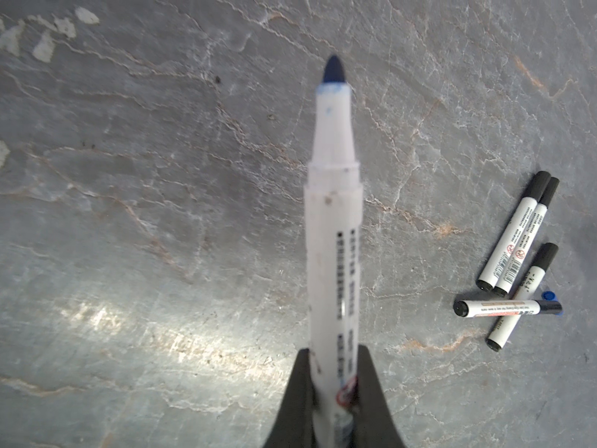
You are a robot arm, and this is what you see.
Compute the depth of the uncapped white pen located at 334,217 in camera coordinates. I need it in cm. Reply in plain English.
Relative to the camera, the uncapped white pen located at 334,217 sits at a depth of 5.4cm.
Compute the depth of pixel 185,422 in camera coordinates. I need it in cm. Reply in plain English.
Relative to the camera, pixel 185,422 sits at a depth of 15.9cm.
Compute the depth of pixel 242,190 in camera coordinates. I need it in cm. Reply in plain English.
Relative to the camera, pixel 242,190 sits at a depth of 15.1cm.
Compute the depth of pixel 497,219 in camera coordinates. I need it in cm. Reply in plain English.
Relative to the camera, pixel 497,219 sits at a depth of 23.4cm.
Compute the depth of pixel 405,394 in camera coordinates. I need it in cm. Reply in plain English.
Relative to the camera, pixel 405,394 sits at a depth of 22.1cm.
